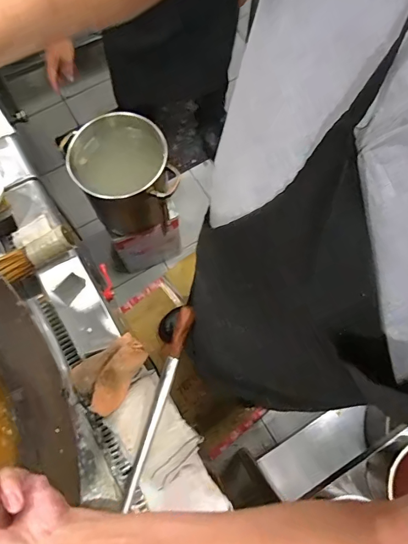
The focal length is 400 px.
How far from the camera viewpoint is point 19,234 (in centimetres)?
80.3

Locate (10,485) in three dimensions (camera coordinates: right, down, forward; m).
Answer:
(-0.147, 0.162, 0.306)

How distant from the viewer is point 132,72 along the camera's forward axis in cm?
142.1

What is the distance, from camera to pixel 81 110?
185.3cm

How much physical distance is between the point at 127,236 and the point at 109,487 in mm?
745

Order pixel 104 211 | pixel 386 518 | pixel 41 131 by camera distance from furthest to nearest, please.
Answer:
pixel 41 131 → pixel 104 211 → pixel 386 518

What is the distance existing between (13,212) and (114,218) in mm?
442

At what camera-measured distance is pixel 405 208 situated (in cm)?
19.6

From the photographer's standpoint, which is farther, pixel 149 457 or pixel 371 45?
pixel 149 457

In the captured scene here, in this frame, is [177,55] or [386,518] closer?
[386,518]

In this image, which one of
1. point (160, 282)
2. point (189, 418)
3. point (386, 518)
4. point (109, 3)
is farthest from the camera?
point (160, 282)

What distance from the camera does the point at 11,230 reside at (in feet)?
2.756

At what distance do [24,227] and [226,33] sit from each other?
3.594 feet

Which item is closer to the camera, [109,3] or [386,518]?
[386,518]

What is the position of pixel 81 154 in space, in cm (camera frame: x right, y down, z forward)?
(-33.7, -32.4, 110.3)

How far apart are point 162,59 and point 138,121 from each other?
46.0 centimetres

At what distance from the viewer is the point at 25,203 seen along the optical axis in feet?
2.795

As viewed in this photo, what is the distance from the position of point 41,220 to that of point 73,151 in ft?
1.174

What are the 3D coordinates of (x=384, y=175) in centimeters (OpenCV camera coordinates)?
(9.0, -4.8, 20.0)

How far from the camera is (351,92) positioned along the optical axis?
0.217m

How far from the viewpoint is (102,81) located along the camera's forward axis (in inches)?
71.73

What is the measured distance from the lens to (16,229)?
816 mm

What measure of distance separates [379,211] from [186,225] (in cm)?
149.9
